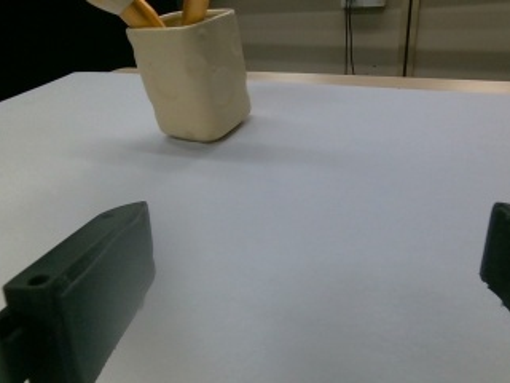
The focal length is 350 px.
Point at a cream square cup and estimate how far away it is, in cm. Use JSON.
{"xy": [190, 61], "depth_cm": 29.2}
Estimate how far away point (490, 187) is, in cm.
24.1
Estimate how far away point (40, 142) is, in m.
0.394
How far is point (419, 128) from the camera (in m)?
0.323
